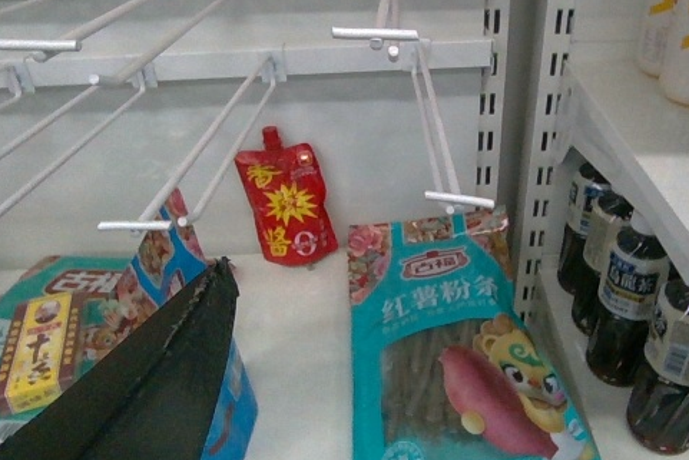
- Project the fingertip-to-teal snack bag vector onto the approach axis: how long is it?
[A] 60 centimeters [B] 13 centimeters [C] 129 centimeters [D] 28 centimeters
- [D] 28 centimeters
